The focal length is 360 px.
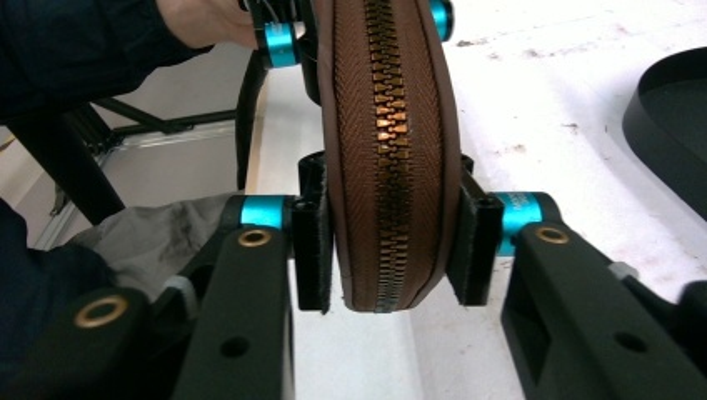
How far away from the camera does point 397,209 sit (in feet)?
0.266

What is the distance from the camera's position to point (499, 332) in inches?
7.46

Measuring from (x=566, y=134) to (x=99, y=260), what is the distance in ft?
1.469

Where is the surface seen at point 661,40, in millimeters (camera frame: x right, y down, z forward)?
(295, -152, 345)

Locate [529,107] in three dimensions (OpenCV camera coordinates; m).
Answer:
(0.150, -0.078, 0.308)

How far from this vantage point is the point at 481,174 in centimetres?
26.6

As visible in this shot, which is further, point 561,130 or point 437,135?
point 561,130

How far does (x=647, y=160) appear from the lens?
24.4 centimetres

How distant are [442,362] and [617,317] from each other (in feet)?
0.485

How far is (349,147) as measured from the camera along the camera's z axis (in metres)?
0.078

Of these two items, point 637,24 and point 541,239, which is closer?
point 541,239

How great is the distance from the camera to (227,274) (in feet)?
0.199

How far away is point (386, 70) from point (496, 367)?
0.163m

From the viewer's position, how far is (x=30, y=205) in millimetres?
1338

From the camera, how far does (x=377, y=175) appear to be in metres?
0.079

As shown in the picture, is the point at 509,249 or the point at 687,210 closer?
the point at 509,249

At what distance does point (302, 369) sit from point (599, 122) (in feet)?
0.928
